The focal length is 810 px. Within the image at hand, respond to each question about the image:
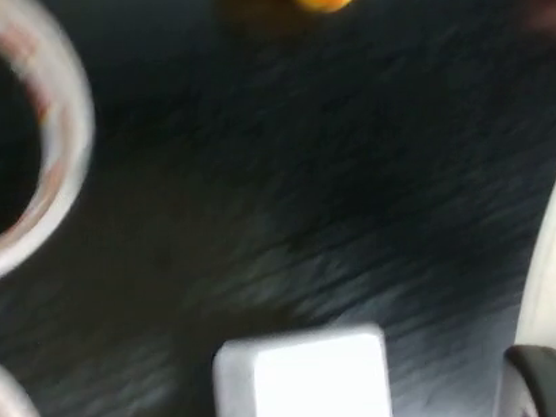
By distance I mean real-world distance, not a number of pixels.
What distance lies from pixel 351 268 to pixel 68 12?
149 millimetres

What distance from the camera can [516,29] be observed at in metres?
0.412

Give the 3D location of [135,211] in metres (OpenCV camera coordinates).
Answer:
(-0.051, 0.001, 0.293)

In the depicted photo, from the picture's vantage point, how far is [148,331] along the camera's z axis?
0.289m

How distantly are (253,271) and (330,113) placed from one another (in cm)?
7.8

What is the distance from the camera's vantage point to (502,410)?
0.115 m

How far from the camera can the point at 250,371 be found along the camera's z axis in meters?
0.273

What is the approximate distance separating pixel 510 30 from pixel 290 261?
0.581ft

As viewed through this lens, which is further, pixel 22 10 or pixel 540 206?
pixel 540 206

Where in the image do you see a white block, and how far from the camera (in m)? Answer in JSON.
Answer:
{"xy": [300, 410], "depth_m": 0.279}

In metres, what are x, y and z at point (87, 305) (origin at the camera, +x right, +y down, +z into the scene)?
(-0.065, 0.033, 0.279)

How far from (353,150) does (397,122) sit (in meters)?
0.029

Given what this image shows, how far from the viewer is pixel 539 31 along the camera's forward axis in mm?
419

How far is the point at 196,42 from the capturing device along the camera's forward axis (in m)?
0.317

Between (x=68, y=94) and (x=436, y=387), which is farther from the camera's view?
(x=436, y=387)

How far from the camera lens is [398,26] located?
0.372 meters

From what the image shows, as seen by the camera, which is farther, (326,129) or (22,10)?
(326,129)

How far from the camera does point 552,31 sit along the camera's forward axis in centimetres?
42.5
